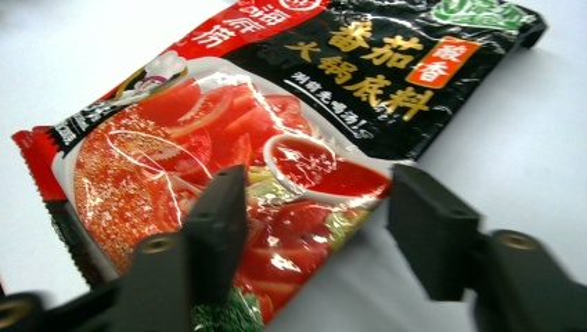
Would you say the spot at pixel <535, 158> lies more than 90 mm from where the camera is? Yes
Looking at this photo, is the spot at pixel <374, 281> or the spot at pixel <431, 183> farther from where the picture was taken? The spot at pixel <374, 281>
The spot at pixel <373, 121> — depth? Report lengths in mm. Approx. 125 mm
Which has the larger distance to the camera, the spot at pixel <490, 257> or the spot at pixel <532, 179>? The spot at pixel <532, 179>
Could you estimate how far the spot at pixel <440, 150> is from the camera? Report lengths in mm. Approx. 140 mm
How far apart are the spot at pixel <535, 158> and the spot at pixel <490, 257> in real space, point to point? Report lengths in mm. Approx. 98 mm
